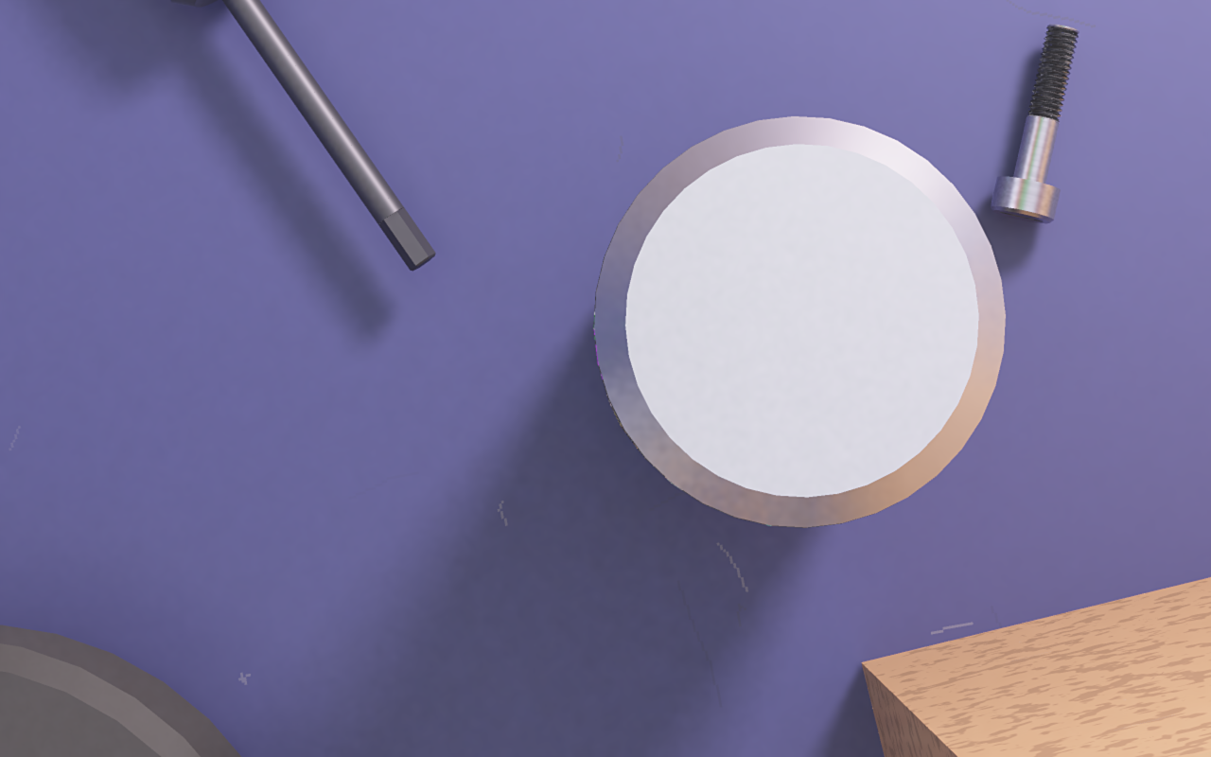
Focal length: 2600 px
- The can at (799, 322) is how far from the camera? Reply in plain English.
- Its depth is about 331 millimeters.
- Which has the lower depth value, the point at (893, 150) or the bolt at (1039, 135)? Reply in plain English.
- Looks like the point at (893, 150).
- depth check: the point at (736, 493) beyond the point at (659, 8)?
- no
- If I drew a straight line from the can at (799, 322) to the point at (893, 150), how long would it be? Reply in plain English.
- Approximately 25 millimeters.
- Guess how far the point at (13, 16) is from the lens. Reply in plain English.
- It's 466 millimeters away.
- If you stretched a string from the point at (474, 546) straight to the bolt at (1039, 135), how long would it be? Reply in plain English.
- I get 124 millimeters.
